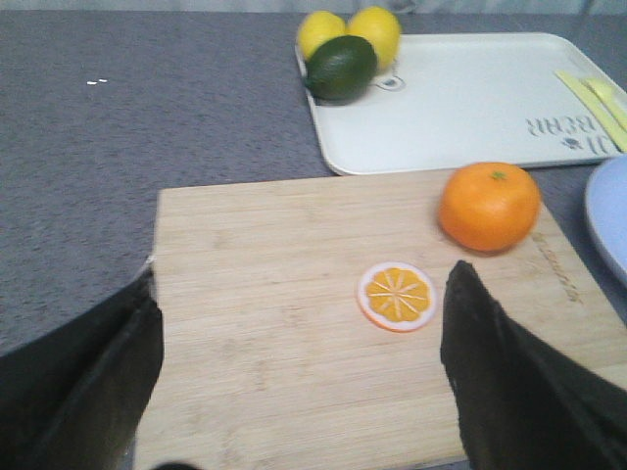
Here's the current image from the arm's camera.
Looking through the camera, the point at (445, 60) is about 60.9 centimetres away.
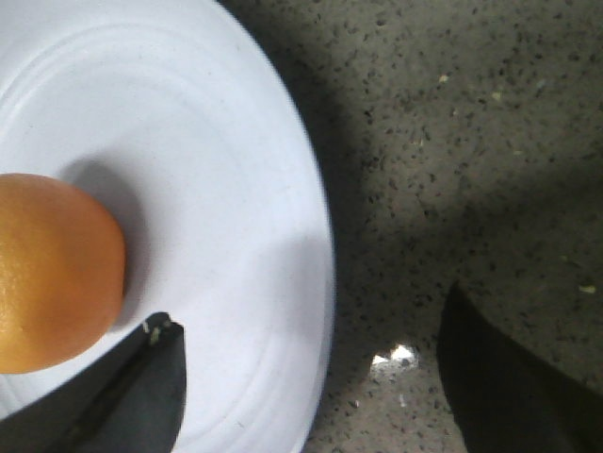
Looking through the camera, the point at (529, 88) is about 13.6 centimetres away.
